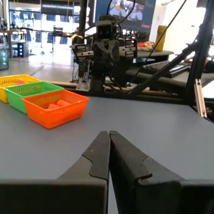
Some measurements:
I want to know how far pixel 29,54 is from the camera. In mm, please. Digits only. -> 4795
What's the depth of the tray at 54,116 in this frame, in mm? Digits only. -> 465
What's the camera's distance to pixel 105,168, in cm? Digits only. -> 6.6
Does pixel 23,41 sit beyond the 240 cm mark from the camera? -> yep
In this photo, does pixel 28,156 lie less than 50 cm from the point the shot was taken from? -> yep
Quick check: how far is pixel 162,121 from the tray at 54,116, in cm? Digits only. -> 31.5
